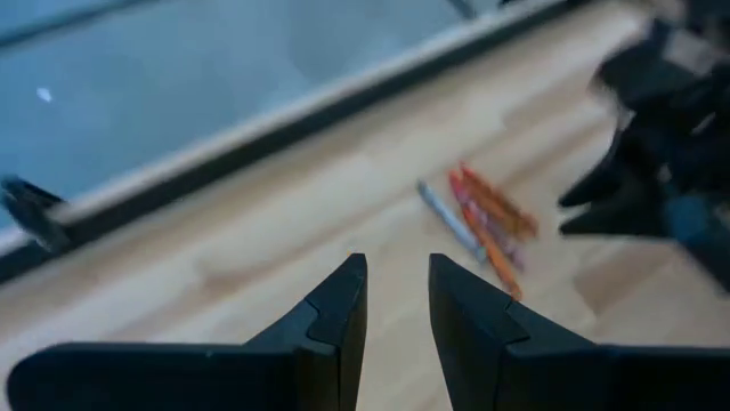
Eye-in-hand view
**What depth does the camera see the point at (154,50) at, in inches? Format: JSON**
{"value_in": 55.5}

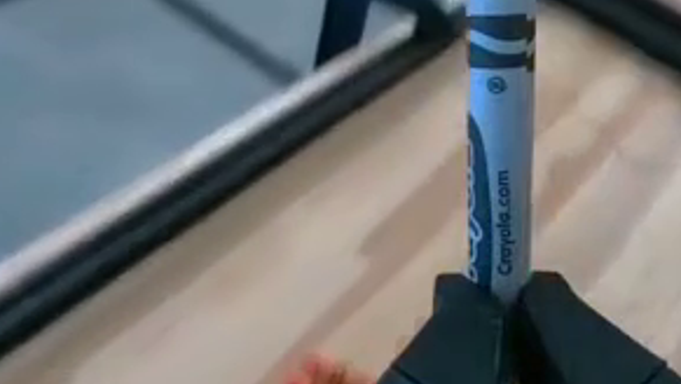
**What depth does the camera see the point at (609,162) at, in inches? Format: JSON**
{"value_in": 19.9}

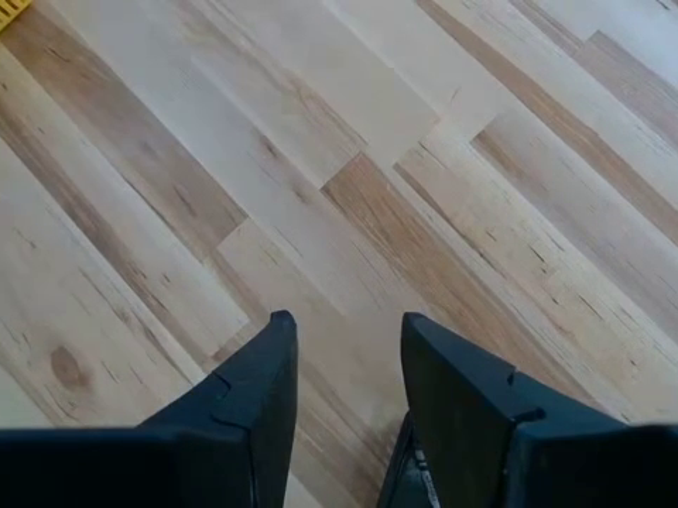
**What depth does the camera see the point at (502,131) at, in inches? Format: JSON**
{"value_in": 11.8}

